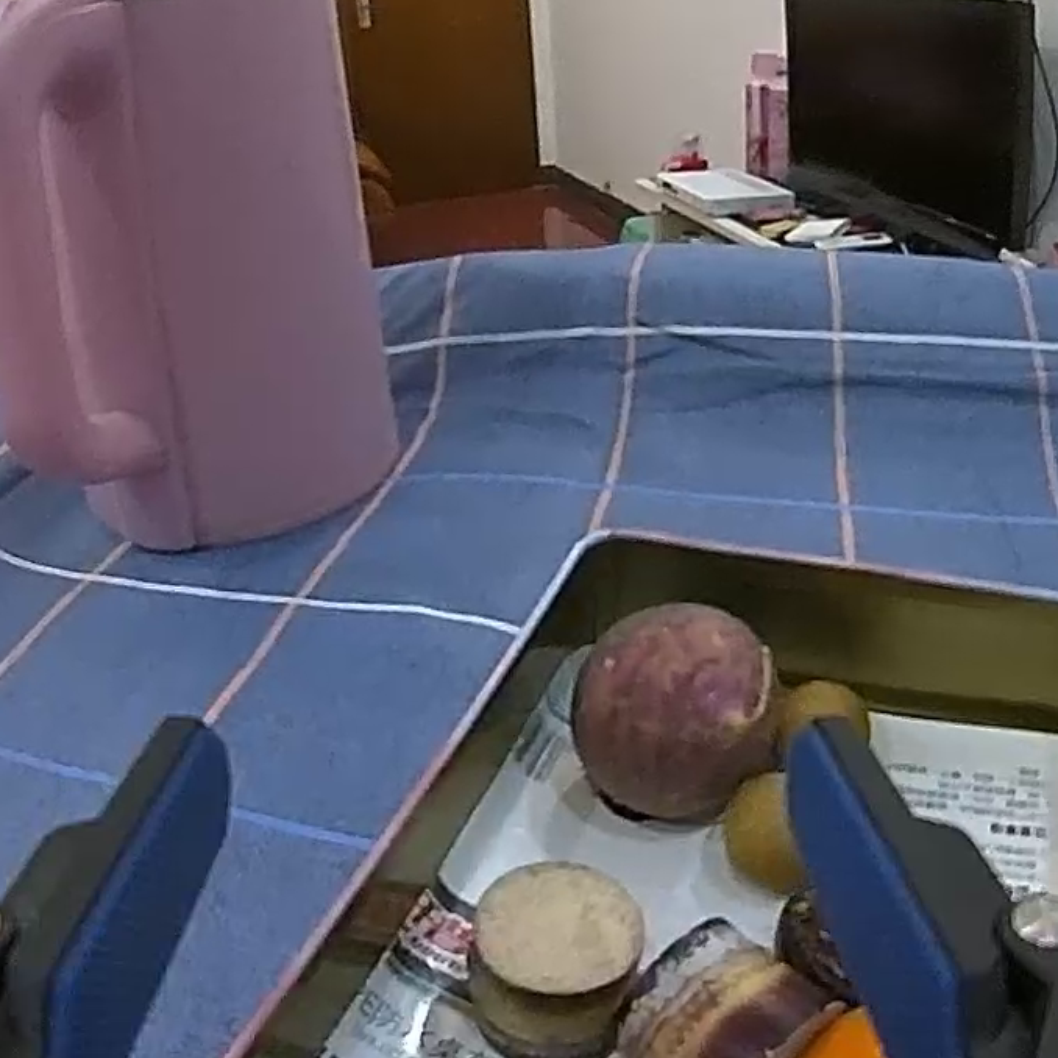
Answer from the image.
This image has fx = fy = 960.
Prompt: Tell me which is smaller in real life, the dark purple-brown round fruit at pixel column 673, row 696 or the tall pink kettle.
1: the dark purple-brown round fruit
2: the tall pink kettle
Response: 1

Prompt: For the dark purple-brown round fruit at pixel column 673, row 696 to end up at the tall pink kettle, does it shift right or left?
1: left
2: right
Response: 1

Prompt: Which horizontal direction in the frame leads the pink tin box at pixel column 1011, row 702 to the tall pink kettle?
1: right
2: left
Response: 2

Prompt: vertically in the picture, does the dark purple-brown round fruit at pixel column 673, row 696 go down or up to reach the tall pink kettle?
1: up
2: down
Response: 1

Prompt: Toward the tall pink kettle, does the pink tin box at pixel column 1011, row 702 need to move up or down in the image?
1: up
2: down
Response: 1

